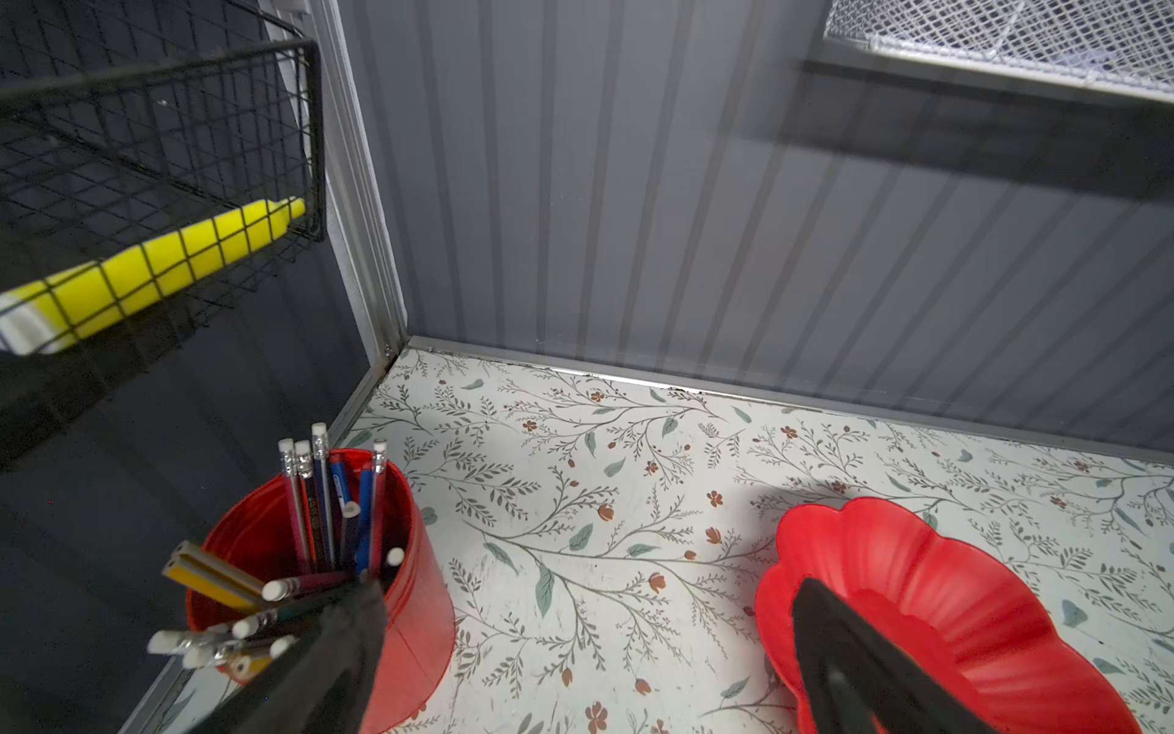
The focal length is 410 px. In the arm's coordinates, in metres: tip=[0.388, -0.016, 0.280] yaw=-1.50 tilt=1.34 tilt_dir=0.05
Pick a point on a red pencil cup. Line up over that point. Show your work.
Red pencil cup: at (251, 539)
Going straight down, the gripper lands: below the picture
Gap right in the picture ~ -0.178 m
Gap up in the picture ~ 0.082 m
Picture right, in the arm's axes = (cos(yaw), sin(yaw)) = (cos(-1.50), sin(-1.50)) = (0.071, -0.997)
Picture up, in the arm's axes = (-sin(yaw), cos(yaw)) = (0.997, 0.071)
Move = gap right * picture right + gap up * picture up = -0.178 * (0.071, -0.997) + 0.082 * (0.997, 0.071) = (0.069, 0.183) m
Target = tip + move = (0.388, -0.016) + (0.069, 0.183) = (0.457, 0.167) m
Distance to move = sqrt(0.069**2 + 0.183**2) = 0.196 m
Lined up before moving (within 0.02 m)? 0.196 >= 0.02, so no
